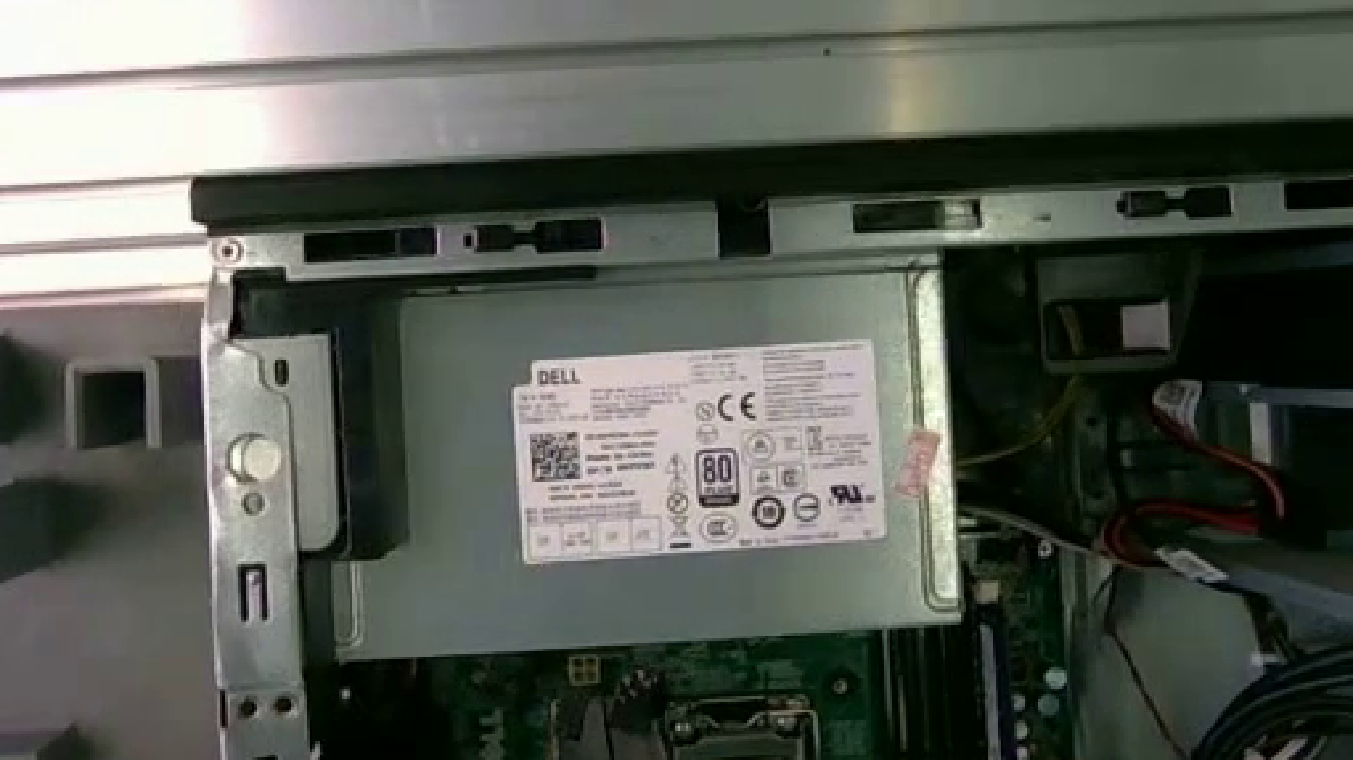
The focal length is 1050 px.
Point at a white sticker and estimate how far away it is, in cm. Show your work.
Pixel: (697, 448)
Endpoints: (518, 464), (878, 438)
Size in the image = √((878 − 518)² + (464 − 438)²) = 361 px
Real size ≈ 7.6 cm
Depth = focal length × real size / size in the image = 1050 × 7.6 / 361 = 22.1 cm
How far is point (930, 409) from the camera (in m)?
0.222
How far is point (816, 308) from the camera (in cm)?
22.2
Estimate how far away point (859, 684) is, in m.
0.360
